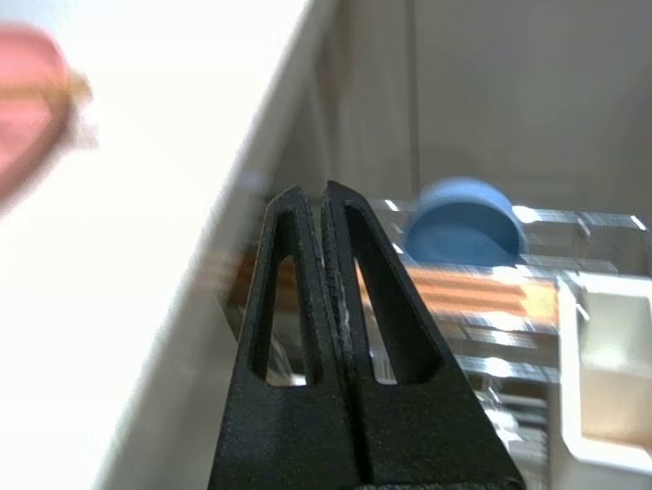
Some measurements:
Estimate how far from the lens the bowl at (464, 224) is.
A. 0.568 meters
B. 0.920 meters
A
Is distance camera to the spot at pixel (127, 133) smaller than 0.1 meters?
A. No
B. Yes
A
